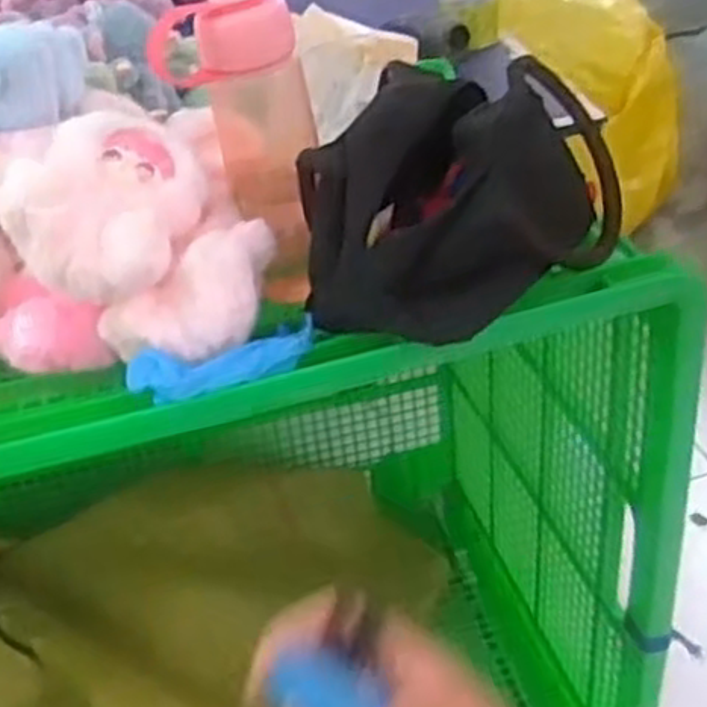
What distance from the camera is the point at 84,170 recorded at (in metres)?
0.715

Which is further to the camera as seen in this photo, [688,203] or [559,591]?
[688,203]

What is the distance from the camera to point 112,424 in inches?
27.03

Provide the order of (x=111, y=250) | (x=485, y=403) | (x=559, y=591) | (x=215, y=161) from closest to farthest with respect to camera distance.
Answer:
(x=111, y=250), (x=215, y=161), (x=559, y=591), (x=485, y=403)

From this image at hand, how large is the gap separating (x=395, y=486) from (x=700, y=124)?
1.144 m

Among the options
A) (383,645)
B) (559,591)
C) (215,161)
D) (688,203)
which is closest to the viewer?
(383,645)

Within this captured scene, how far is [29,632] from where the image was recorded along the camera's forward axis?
113.7 cm

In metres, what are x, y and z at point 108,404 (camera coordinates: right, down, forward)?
(-0.164, 0.035, 0.697)

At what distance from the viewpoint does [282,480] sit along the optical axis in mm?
1271

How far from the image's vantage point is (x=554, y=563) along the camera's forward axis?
116.2cm

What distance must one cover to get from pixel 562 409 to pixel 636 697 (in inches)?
11.68

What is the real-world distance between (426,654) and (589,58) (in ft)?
5.707

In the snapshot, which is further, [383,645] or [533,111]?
[533,111]

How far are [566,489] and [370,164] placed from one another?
50.3 centimetres

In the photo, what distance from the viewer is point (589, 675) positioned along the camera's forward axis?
1.125m

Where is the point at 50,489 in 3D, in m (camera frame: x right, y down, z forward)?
(-0.386, 0.174, 1.319)

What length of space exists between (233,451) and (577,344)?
578 millimetres

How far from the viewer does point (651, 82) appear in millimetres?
1974

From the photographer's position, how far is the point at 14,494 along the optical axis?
1.308m

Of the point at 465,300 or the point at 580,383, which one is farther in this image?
the point at 580,383

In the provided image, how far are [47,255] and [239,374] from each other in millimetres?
147

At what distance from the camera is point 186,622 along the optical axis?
1173 millimetres

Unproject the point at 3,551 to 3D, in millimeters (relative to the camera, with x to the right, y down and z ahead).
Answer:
(-420, 238, 1239)
